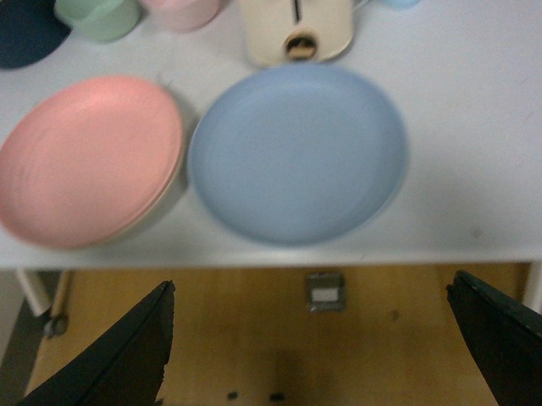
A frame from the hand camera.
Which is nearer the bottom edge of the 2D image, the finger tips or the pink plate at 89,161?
The finger tips are nearer the bottom of the 2D image than the pink plate at 89,161.
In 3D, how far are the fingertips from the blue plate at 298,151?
approx 27.9 centimetres
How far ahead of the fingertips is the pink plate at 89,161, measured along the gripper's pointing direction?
Close to 30.3 centimetres.
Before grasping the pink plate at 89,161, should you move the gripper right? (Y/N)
N
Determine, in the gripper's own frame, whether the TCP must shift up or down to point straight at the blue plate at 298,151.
In the gripper's frame, pointing straight at the blue plate at 298,151 requires the gripper to move down.
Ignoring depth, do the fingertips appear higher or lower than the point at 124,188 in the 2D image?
The fingertips are lower in the 2D image.
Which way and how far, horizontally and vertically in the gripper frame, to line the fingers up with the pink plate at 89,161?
It's 23.0 centimetres left and 8.5 centimetres down in the gripper's frame.
